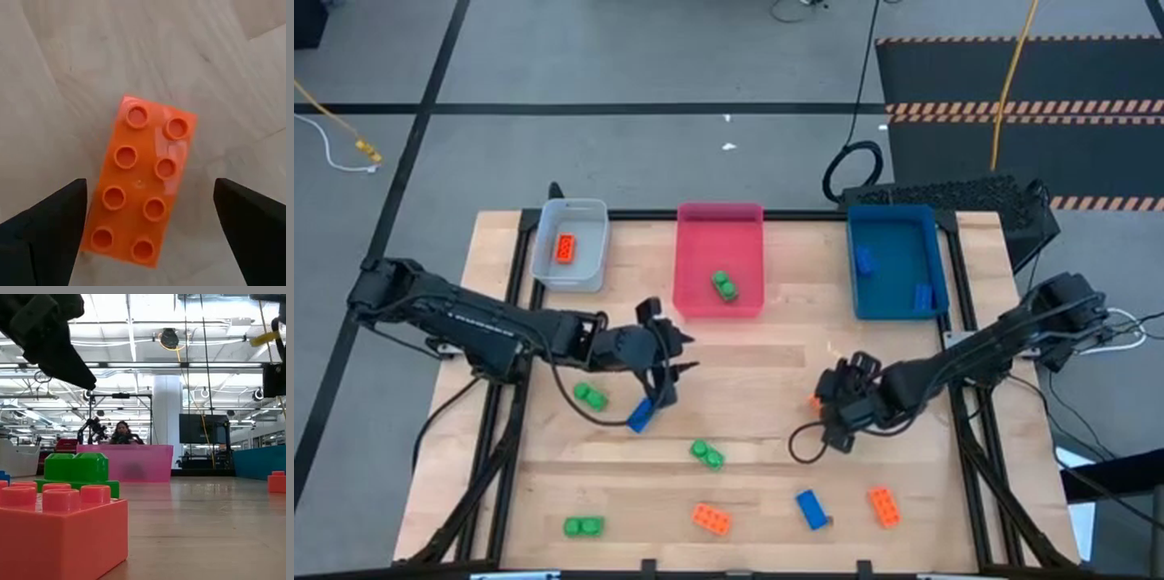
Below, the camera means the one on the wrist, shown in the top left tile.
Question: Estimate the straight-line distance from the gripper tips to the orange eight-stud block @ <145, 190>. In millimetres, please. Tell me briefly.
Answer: Around 15mm, I'd say.

